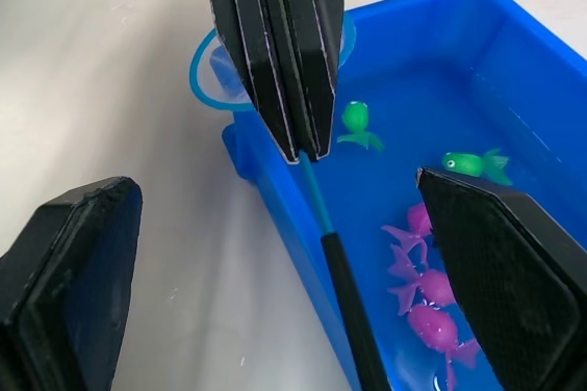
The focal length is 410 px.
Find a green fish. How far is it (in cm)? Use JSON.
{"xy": [469, 164], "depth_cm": 25.1}
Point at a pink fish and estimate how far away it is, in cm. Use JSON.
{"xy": [410, 239], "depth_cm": 23.4}
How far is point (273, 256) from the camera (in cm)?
25.9
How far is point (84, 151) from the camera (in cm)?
31.2
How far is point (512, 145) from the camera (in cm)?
27.3
